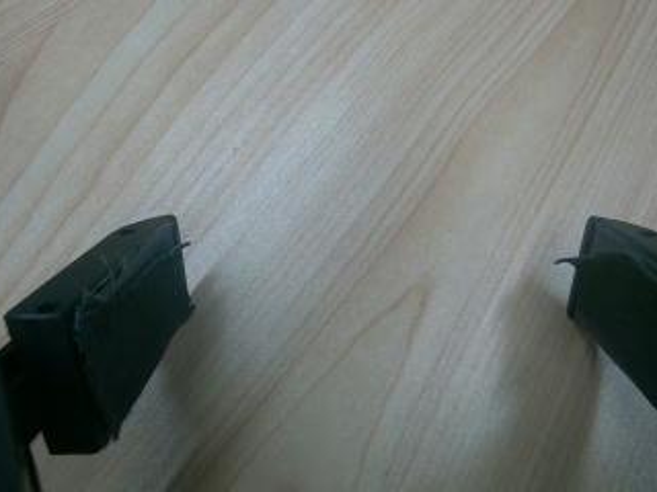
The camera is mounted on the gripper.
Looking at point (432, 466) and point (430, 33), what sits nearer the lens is point (432, 466).
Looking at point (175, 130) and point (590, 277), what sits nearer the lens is point (590, 277).
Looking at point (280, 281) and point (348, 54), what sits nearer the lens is point (280, 281).
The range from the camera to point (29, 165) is 117 millimeters.
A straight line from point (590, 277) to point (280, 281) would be 64 millimeters long.
